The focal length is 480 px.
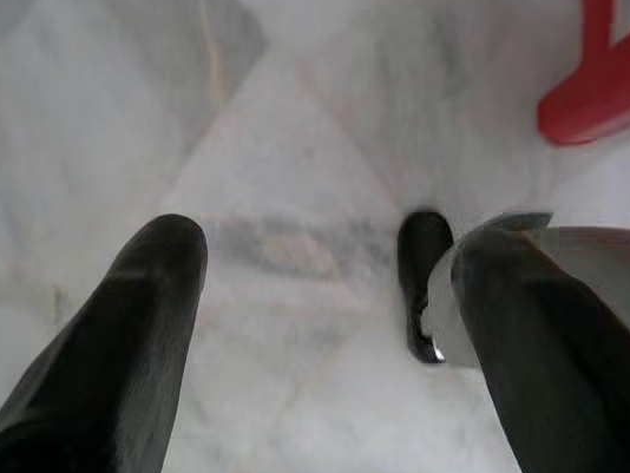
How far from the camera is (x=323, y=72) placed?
63.0 centimetres

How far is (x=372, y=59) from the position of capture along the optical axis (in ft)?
2.041

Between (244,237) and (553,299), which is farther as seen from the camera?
(244,237)

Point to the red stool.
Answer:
[612,79]

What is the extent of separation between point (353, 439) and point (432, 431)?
4.21 inches

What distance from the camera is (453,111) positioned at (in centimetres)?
61.6

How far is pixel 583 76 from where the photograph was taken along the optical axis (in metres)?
0.507

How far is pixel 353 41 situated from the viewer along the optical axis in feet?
2.045

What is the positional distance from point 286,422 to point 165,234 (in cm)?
63.0

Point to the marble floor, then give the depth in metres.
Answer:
(270,89), 0.638 metres

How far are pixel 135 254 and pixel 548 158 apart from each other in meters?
0.624

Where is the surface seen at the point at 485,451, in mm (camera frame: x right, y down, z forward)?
(225, 285, 640)

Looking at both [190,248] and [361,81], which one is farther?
[361,81]

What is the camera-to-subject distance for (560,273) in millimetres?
79

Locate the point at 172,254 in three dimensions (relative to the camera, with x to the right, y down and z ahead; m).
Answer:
(-0.026, 0.003, 0.087)

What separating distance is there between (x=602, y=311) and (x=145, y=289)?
0.218ft

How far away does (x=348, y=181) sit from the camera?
635 mm

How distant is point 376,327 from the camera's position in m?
0.643

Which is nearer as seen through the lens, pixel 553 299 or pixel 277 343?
pixel 553 299
